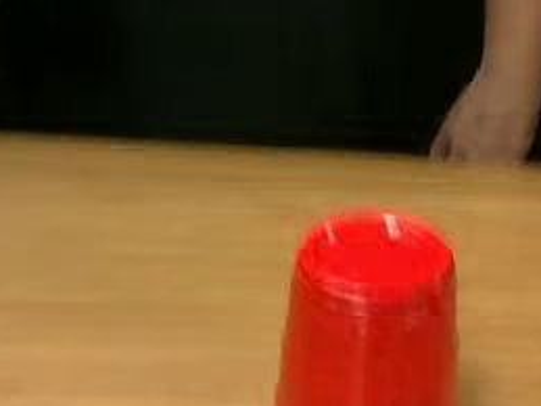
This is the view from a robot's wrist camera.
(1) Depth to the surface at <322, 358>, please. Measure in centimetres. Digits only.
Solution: 30.9
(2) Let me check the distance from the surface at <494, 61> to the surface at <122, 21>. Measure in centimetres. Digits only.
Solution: 33.0
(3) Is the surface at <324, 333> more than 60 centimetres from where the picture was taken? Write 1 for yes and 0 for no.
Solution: 0
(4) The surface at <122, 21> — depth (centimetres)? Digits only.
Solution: 75.9
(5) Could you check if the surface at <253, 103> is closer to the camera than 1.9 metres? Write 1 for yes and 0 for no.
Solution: 1
